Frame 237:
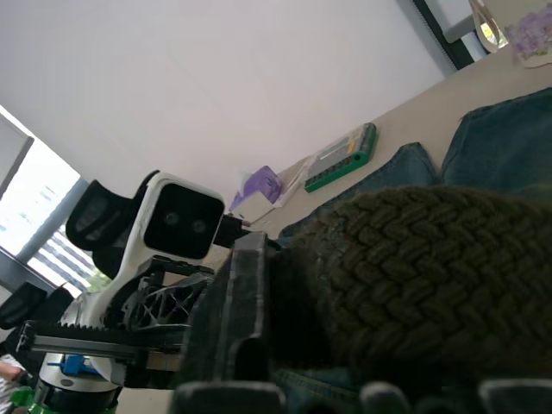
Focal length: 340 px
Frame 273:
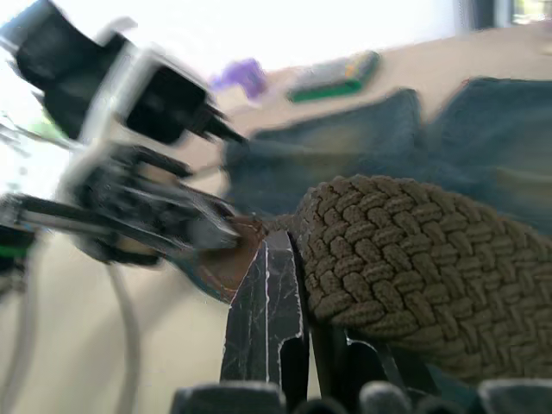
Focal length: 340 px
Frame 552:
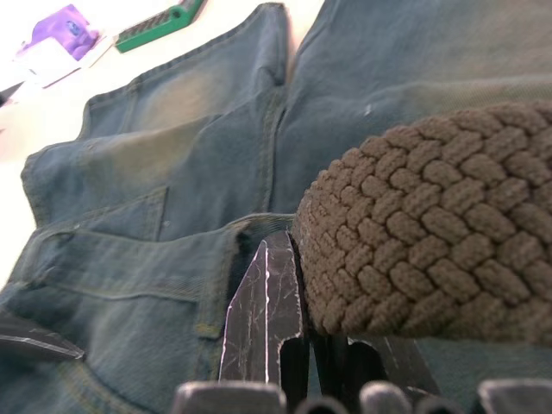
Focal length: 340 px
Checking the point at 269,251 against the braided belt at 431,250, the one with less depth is the braided belt at 431,250.
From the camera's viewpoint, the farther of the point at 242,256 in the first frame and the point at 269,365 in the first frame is the point at 242,256 in the first frame.
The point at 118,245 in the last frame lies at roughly 23.1 centimeters from the camera.
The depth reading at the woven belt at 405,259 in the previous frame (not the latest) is 6.7 centimeters.
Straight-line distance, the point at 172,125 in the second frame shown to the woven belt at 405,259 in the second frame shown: 15.3 centimeters.
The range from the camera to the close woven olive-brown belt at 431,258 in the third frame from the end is 7.2 centimeters.
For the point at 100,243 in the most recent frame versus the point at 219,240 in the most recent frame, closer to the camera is the point at 219,240 in the most recent frame.
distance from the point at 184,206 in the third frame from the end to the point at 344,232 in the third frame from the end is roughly 13.4 centimeters
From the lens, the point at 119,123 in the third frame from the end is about 116.4 centimeters away.
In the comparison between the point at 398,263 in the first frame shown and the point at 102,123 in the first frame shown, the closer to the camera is the point at 398,263 in the first frame shown.
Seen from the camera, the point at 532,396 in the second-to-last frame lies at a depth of 4.7 centimeters.
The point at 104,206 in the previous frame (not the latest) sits 16.4 centimeters from the camera.
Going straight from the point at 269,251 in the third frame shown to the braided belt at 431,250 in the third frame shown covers 3.5 centimeters.
